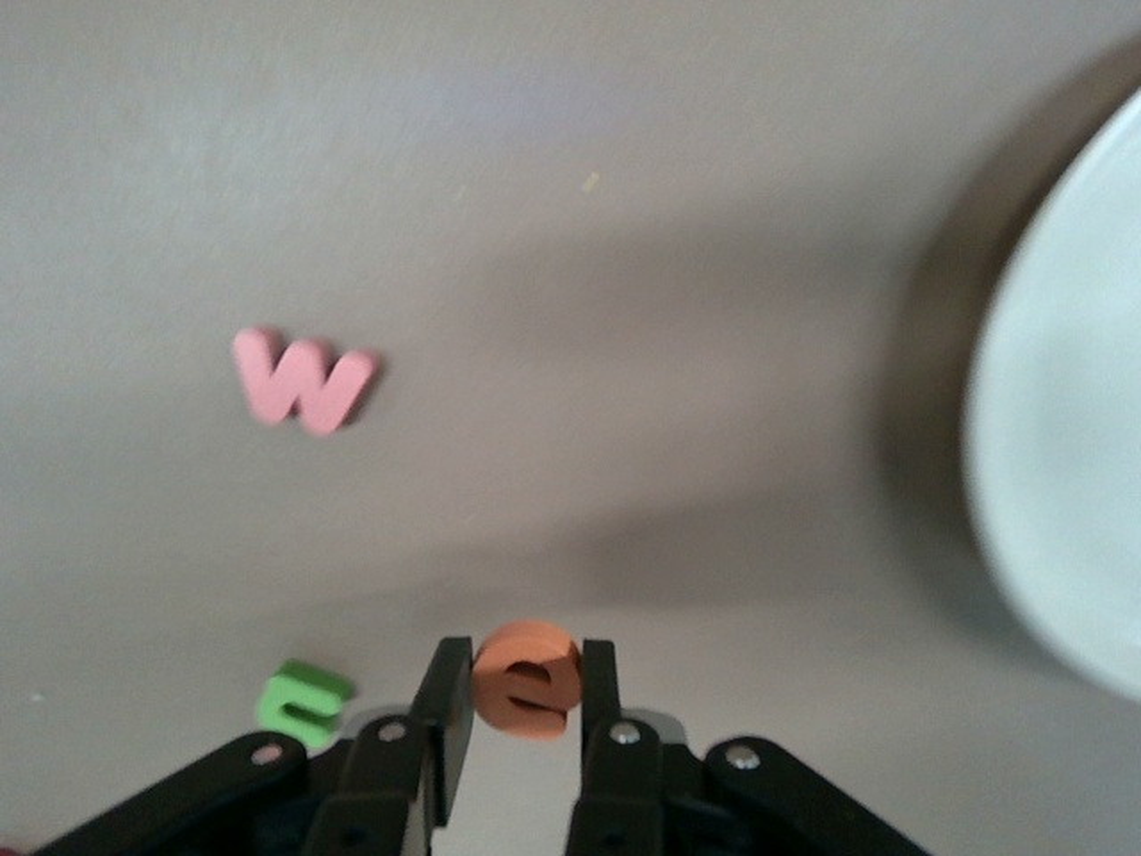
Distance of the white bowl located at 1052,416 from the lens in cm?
18.6 cm.
